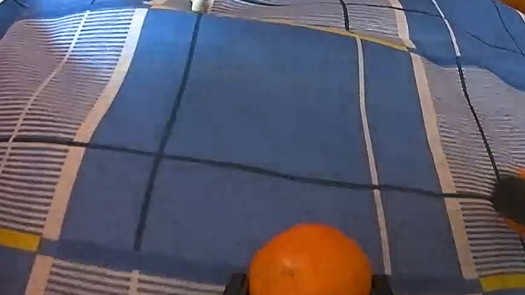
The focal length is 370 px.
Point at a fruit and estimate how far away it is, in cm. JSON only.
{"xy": [311, 274], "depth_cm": 10.0}
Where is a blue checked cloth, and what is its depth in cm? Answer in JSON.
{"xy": [149, 140], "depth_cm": 15.3}
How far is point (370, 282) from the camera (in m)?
0.109
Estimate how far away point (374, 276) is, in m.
0.113
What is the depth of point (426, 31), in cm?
24.2
